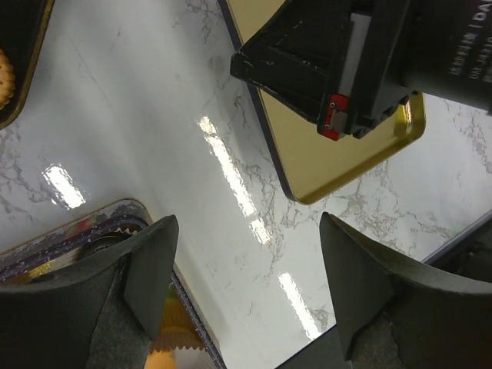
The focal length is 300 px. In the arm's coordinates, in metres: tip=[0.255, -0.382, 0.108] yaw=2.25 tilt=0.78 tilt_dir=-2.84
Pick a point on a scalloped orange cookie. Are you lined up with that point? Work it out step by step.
Scalloped orange cookie: at (8, 77)
Spot straight below the gripper: (206, 190)
Offset right in the picture ~ -0.116 m
Offset up in the picture ~ 0.077 m
Picture right, in the arm's axes = (cos(yaw), sin(yaw)) = (cos(2.25), sin(2.25)) = (-0.628, 0.778)
Picture up, in the arm's axes = (-sin(yaw), cos(yaw)) = (-0.778, -0.628)
Move = offset right * picture right + offset up * picture up = -0.116 * (-0.628, 0.778) + 0.077 * (-0.778, -0.628) = (0.013, -0.139) m
New position = tip + move = (0.255, -0.382) + (0.013, -0.139) = (0.268, -0.521) m
Length of the move = sqrt(0.013**2 + (-0.139)**2) = 0.140 m
Lined up (within 0.02 m)? 0.140 >= 0.02, so no
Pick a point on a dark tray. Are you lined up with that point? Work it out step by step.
Dark tray: at (24, 18)
Spot straight below the gripper: (206, 190)
Offset right in the picture ~ -0.106 m
Offset up in the picture ~ 0.112 m
Picture right, in the arm's axes = (cos(yaw), sin(yaw)) = (cos(2.25), sin(2.25)) = (-0.628, 0.778)
Picture up, in the arm's axes = (-sin(yaw), cos(yaw)) = (-0.778, -0.628)
Move = offset right * picture right + offset up * picture up = -0.106 * (-0.628, 0.778) + 0.112 * (-0.778, -0.628) = (-0.021, -0.153) m
New position = tip + move = (0.255, -0.382) + (-0.021, -0.153) = (0.234, -0.535) m
Length of the move = sqrt((-0.021)**2 + (-0.153)**2) = 0.154 m
Lined up (within 0.02 m)? 0.154 >= 0.02, so no
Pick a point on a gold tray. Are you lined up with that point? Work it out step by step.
Gold tray: at (313, 164)
Spot straight below the gripper: (206, 190)
Offset right in the picture ~ 0.095 m
Offset up in the picture ~ 0.017 m
Picture right, in the arm's axes = (cos(yaw), sin(yaw)) = (cos(2.25), sin(2.25)) = (-0.628, 0.778)
Picture up, in the arm's axes = (-sin(yaw), cos(yaw)) = (-0.778, -0.628)
Move = offset right * picture right + offset up * picture up = 0.095 * (-0.628, 0.778) + 0.017 * (-0.778, -0.628) = (-0.073, 0.063) m
New position = tip + move = (0.255, -0.382) + (-0.073, 0.063) = (0.182, -0.319) m
Length of the move = sqrt((-0.073)**2 + 0.063**2) = 0.096 m
Lined up (within 0.02 m)? 0.096 >= 0.02, so no
